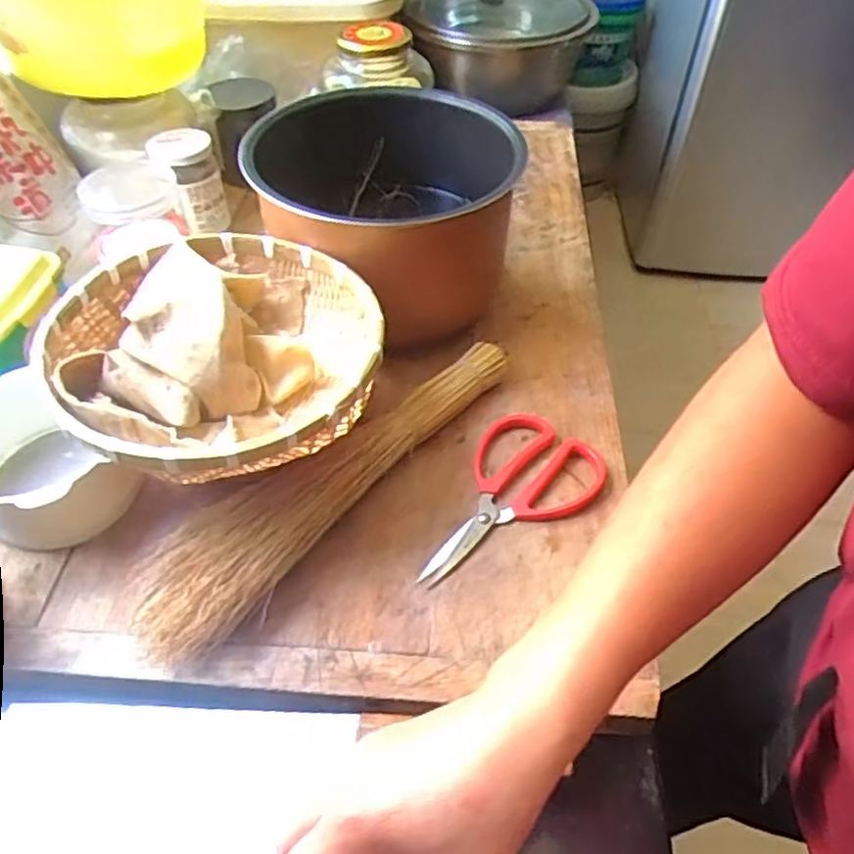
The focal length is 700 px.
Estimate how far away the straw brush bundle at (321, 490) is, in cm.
50.8
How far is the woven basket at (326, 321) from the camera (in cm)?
48.6
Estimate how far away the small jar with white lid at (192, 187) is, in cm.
70.2
